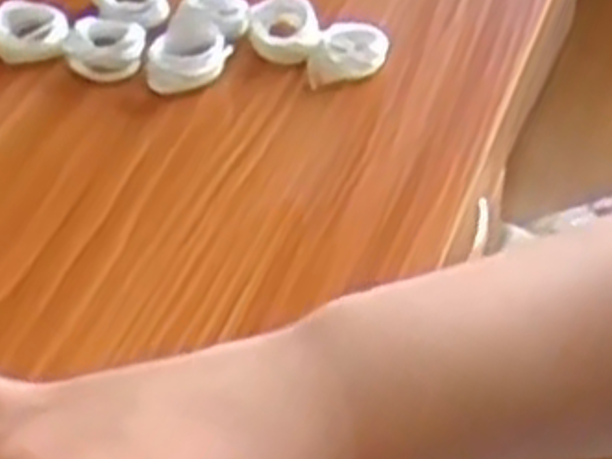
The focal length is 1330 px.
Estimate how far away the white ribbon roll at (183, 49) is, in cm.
51.9
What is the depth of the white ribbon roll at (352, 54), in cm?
52.8
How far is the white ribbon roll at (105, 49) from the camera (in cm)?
52.0
